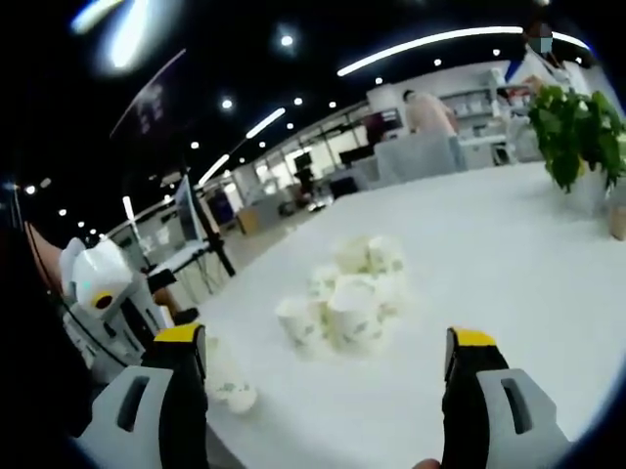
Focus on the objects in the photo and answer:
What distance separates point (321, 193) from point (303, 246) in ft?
15.059

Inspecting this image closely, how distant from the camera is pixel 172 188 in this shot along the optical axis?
4719 mm

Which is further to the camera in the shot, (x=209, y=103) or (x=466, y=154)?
(x=209, y=103)

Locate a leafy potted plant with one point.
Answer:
[577, 127]

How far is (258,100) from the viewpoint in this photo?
10.820ft

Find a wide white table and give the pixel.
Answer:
[508, 234]

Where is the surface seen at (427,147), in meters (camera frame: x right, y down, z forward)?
(0.550, -0.481, 0.923)

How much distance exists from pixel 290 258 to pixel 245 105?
4.015 meters

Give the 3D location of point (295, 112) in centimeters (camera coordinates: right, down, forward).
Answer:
(-70.4, -319.4, 457.8)

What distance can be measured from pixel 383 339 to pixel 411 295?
101mm

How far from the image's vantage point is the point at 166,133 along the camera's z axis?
267.2 cm

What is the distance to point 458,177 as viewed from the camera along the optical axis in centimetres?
79.3

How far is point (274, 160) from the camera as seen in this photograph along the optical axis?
5401 millimetres

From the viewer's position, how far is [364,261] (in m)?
0.338

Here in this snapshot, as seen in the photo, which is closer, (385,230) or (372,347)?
(372,347)

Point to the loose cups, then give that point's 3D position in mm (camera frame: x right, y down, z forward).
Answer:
(347, 293), at (28, 64, 231)

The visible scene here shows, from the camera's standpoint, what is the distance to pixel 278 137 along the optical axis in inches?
208.15

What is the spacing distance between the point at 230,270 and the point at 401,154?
1035 millimetres

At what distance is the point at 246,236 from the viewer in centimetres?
532.3

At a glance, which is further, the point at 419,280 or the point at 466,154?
the point at 466,154
